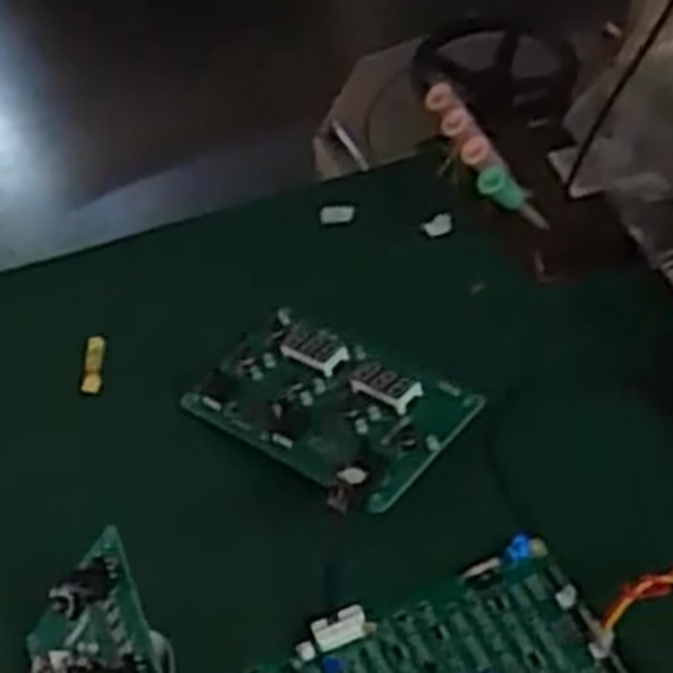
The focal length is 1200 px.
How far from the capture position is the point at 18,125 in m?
2.478

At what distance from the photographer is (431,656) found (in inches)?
24.14

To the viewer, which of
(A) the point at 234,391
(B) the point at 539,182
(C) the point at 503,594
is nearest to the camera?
(C) the point at 503,594

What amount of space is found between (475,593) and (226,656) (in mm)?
166

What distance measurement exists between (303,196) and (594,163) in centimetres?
20.7

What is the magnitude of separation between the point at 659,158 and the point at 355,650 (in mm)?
367

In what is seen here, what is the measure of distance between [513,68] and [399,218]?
0.407 metres

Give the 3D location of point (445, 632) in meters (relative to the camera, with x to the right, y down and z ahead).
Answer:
(0.057, 0.156, 0.624)

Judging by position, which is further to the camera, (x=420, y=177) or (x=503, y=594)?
(x=420, y=177)

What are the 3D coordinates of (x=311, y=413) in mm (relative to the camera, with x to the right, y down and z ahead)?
(-15, 46, 707)

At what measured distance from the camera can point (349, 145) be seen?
1.213m

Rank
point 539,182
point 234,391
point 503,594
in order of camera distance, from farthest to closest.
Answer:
1. point 539,182
2. point 234,391
3. point 503,594

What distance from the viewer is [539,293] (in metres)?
0.777

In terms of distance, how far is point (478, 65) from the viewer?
4.016 ft

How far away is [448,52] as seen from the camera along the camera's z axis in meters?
1.230

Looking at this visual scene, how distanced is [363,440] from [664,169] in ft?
0.857

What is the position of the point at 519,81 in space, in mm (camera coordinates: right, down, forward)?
(176, -245, 1170)

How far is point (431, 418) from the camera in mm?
692

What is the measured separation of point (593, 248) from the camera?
2.553 ft

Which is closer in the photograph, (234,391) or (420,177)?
(234,391)

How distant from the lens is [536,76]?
1166 millimetres

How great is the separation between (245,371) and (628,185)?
27.1 cm
